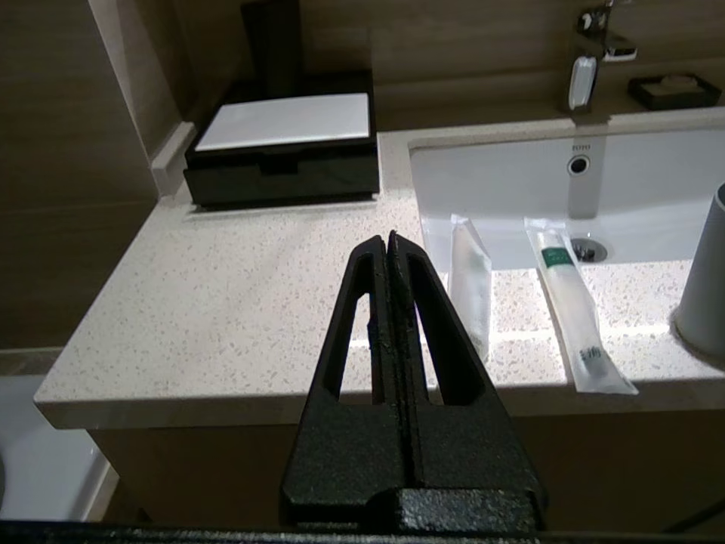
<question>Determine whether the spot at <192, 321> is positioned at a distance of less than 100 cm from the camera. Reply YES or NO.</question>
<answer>YES</answer>
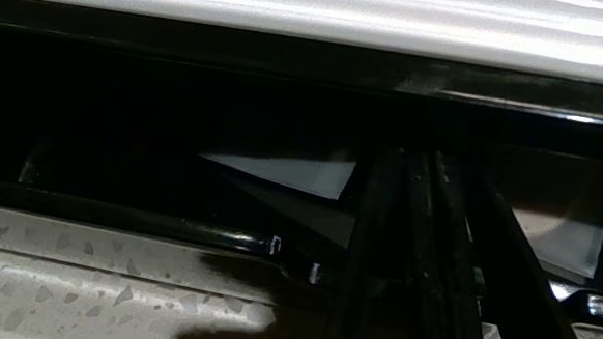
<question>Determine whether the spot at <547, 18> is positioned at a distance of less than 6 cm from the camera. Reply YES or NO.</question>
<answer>NO</answer>
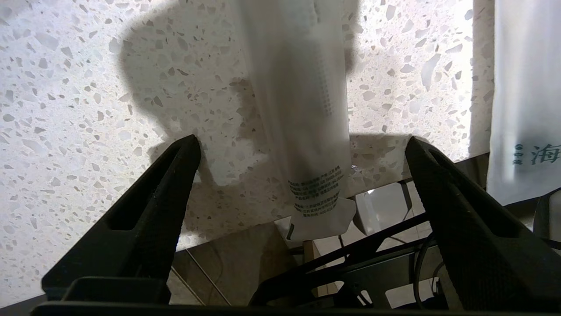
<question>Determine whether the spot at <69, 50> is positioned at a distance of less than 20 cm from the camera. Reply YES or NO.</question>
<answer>YES</answer>
